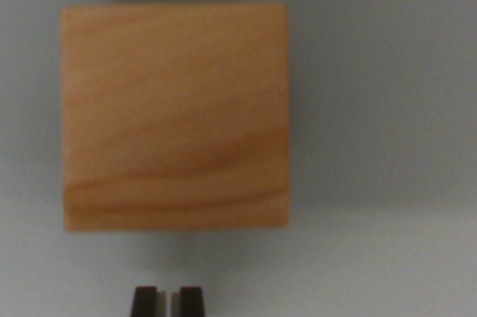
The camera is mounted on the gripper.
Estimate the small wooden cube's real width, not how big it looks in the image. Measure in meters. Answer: 0.042 meters
